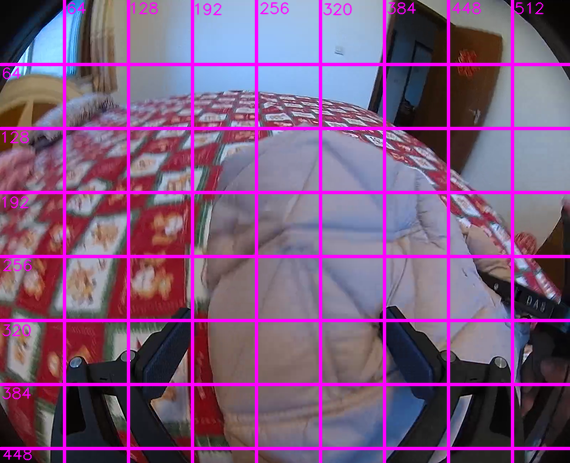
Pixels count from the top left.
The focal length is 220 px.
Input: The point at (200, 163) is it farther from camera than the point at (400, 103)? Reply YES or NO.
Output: NO
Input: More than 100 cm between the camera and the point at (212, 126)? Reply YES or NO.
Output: NO
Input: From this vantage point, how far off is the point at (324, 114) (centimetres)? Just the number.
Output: 69.9
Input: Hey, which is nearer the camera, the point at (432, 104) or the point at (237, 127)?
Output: point at (237, 127)
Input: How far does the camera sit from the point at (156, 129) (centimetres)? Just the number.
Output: 45.5
